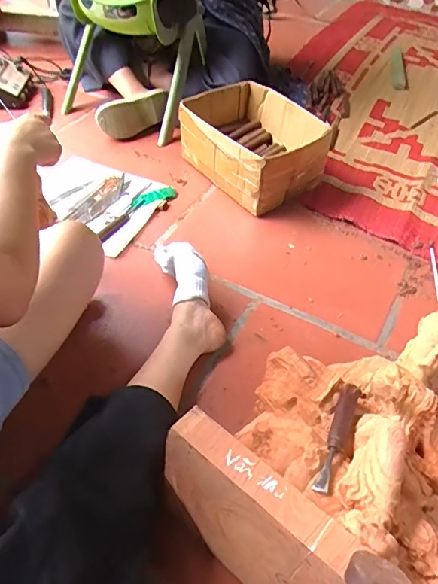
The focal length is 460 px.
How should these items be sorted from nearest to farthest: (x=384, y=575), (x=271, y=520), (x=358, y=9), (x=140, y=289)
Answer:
(x=384, y=575) → (x=271, y=520) → (x=140, y=289) → (x=358, y=9)

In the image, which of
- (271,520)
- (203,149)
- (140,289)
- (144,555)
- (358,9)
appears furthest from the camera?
(358,9)

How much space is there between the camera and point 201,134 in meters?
1.100

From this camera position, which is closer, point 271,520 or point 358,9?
point 271,520

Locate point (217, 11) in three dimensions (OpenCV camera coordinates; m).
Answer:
(-0.005, -0.774, 1.265)

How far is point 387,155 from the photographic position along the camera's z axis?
1.260m

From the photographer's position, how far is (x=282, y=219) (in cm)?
107.0

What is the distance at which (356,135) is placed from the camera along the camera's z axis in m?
1.325

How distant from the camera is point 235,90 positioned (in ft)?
3.921

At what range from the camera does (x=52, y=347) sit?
2.298 ft

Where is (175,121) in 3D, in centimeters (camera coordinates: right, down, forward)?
(-11.8, -46.4, 124.8)

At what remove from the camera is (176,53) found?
1.226 meters

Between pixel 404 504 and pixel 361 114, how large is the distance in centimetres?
119.5

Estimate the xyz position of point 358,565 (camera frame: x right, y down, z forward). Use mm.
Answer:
(115, 225, 377)

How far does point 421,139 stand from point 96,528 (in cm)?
127.6

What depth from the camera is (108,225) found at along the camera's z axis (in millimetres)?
1070

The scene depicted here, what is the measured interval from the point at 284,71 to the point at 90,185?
0.782 metres

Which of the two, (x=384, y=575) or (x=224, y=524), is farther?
(x=224, y=524)

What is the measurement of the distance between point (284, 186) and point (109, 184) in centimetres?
43.8

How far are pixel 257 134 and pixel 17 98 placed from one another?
75.0cm

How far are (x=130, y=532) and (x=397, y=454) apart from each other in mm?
313

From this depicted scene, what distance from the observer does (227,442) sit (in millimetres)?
489

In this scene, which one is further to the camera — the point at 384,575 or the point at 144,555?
the point at 144,555
